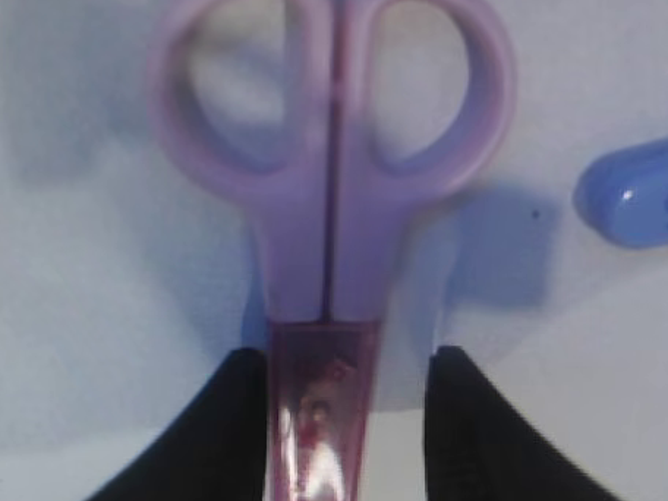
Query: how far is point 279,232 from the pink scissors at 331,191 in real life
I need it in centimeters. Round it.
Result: 1 cm
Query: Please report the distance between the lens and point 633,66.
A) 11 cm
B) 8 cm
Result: A) 11 cm
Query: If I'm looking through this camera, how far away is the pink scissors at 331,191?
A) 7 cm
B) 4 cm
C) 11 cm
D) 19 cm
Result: C) 11 cm
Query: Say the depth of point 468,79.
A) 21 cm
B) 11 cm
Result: B) 11 cm
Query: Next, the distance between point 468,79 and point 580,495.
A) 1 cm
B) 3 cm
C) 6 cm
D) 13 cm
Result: C) 6 cm
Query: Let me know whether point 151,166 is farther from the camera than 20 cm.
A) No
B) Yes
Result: A) No
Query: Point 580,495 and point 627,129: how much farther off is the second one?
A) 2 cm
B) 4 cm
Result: B) 4 cm
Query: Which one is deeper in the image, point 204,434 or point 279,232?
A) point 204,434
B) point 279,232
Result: B) point 279,232
